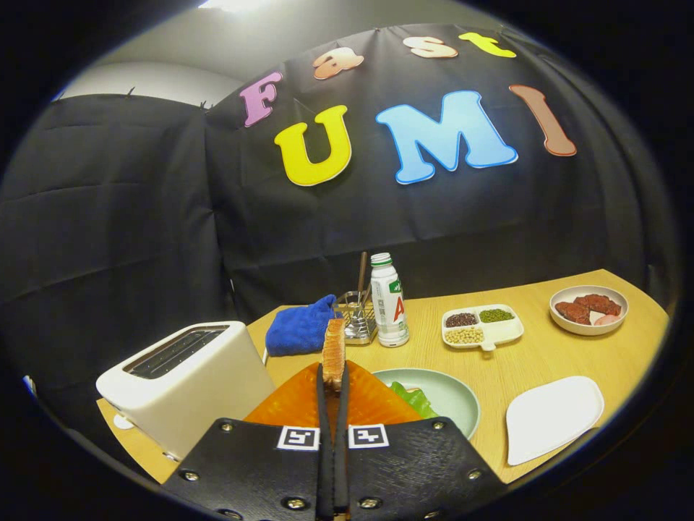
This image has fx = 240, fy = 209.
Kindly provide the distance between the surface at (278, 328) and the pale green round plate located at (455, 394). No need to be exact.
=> Around 41 centimetres.
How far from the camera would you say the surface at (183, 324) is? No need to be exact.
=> Around 76 centimetres.
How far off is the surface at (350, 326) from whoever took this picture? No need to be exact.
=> Around 50 centimetres.
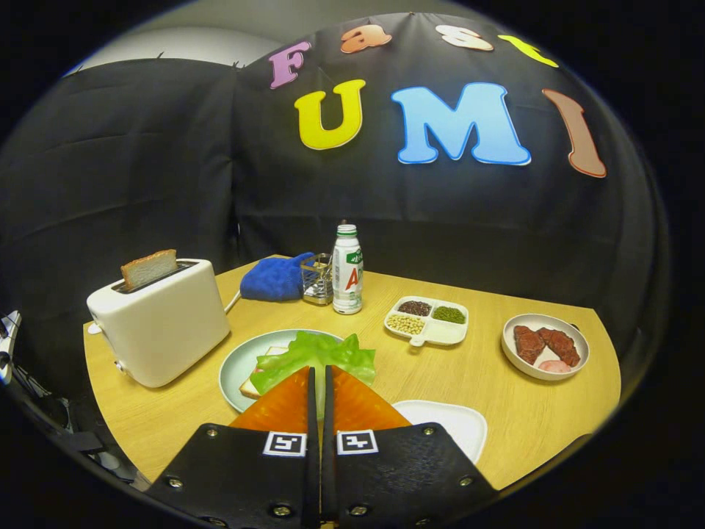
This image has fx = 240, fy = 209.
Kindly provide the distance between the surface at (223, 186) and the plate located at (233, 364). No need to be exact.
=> Around 100 centimetres.
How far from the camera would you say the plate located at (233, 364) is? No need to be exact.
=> Around 31 centimetres.
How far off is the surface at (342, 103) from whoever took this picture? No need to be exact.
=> Around 63 centimetres.
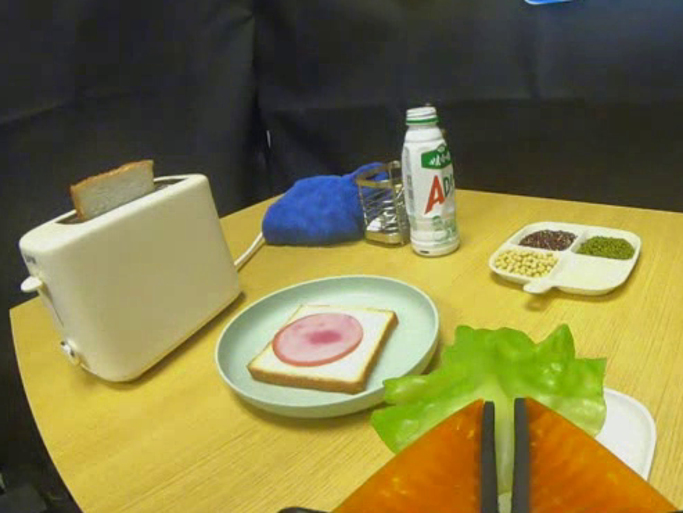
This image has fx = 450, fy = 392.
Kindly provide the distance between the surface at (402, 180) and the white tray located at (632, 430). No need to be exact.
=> Around 49 centimetres.
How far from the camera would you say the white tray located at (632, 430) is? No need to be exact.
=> Around 23 centimetres.
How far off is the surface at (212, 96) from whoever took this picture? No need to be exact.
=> Around 115 centimetres.
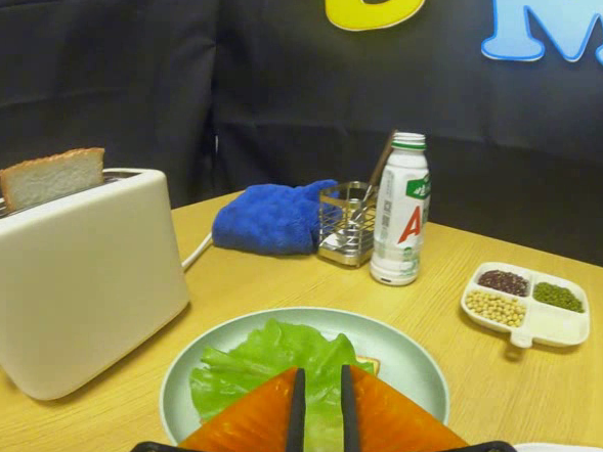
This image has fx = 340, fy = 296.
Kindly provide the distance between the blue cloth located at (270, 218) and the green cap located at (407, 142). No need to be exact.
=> Around 25 centimetres.
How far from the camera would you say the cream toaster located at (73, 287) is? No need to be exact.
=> Around 21 centimetres.
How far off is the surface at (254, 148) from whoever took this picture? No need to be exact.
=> Around 95 centimetres.
